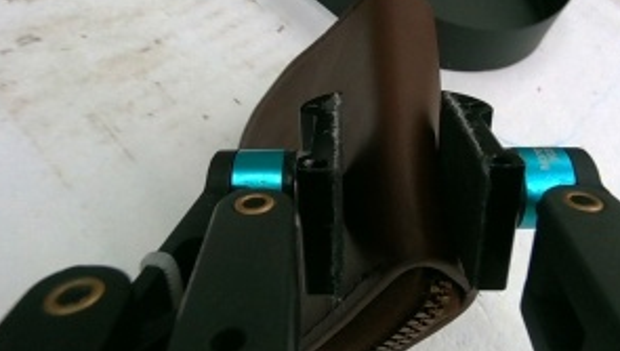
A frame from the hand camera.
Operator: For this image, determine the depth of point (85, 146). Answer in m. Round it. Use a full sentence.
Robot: From where the picture was taken, point (85, 146) is about 0.18 m away.
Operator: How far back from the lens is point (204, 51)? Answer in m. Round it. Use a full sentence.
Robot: Point (204, 51) appears at a camera distance of 0.21 m.
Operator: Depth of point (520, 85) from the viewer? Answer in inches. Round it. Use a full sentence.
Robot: Point (520, 85) appears at a camera distance of 9 in.
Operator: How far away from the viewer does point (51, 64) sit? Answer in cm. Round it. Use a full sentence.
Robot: Point (51, 64) has a depth from the camera of 20 cm.
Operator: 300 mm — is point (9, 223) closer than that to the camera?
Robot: yes
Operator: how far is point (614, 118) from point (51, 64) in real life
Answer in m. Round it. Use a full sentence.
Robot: Point (51, 64) and point (614, 118) sit about 0.27 m from each other.
